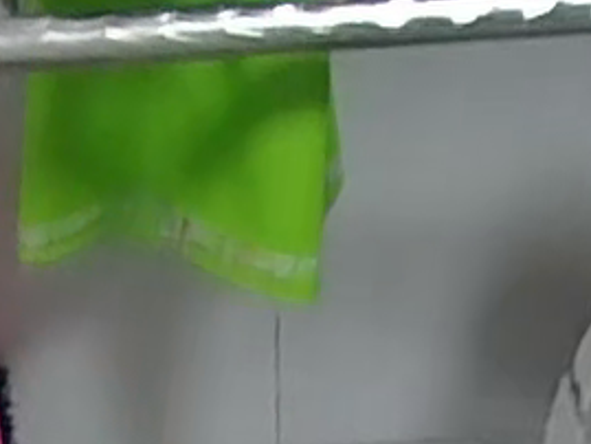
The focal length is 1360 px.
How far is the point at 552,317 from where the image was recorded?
0.59 meters

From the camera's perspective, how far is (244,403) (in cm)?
61.7

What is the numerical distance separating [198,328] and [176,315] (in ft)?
0.04

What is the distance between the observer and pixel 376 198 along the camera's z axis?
1.865 feet

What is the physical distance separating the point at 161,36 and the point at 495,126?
0.18 meters

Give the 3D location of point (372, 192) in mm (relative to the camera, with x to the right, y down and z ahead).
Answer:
(31, -12, 563)

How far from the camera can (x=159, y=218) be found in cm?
47.8

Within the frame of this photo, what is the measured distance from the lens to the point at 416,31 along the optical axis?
0.39m

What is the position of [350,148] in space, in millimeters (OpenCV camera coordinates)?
(21, -28, 526)

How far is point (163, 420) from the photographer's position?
617 mm

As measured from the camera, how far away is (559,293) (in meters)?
0.58

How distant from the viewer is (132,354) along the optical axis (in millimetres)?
587

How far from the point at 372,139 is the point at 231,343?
0.12 m

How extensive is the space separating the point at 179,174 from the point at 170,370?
155 mm

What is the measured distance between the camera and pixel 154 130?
1.489 feet

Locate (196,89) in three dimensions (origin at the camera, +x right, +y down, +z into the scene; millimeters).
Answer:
(-32, -43, 438)

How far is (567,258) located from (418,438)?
0.401 feet
